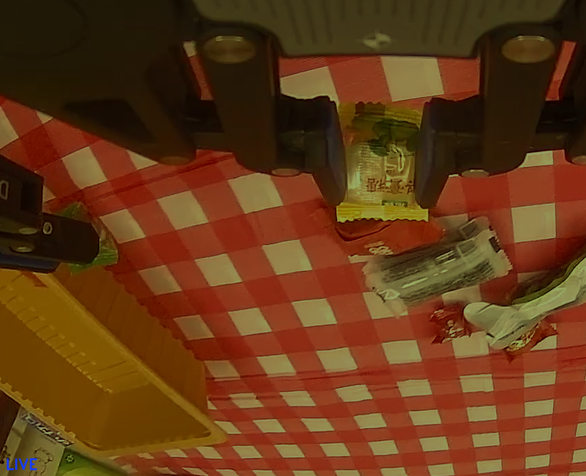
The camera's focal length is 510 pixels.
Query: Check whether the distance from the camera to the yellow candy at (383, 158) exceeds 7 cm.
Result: yes
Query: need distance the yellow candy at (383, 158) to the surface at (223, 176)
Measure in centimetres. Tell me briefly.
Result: Just about 18.6 cm.
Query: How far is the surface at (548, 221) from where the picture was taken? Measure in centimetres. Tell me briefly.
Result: Somewhere near 28.6 cm.
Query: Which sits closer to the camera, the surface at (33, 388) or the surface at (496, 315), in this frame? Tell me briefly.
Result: Going with the surface at (496, 315).
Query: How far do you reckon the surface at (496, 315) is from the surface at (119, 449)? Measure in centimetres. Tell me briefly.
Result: Somewhere around 39.1 cm.
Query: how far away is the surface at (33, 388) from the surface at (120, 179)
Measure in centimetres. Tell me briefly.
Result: That's roughly 27.2 cm.
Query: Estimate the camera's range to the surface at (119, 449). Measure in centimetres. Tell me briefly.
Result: The depth is 47.5 cm.
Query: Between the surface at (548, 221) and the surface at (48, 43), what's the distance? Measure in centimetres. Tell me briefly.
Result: I get 29.4 cm.
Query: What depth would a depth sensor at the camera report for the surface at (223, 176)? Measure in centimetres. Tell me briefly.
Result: It's roughly 31.3 cm from the lens.
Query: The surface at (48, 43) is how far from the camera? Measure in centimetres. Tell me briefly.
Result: Roughly 6.2 cm from the viewpoint.
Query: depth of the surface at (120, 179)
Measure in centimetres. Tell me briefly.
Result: It's roughly 32.7 cm from the lens.
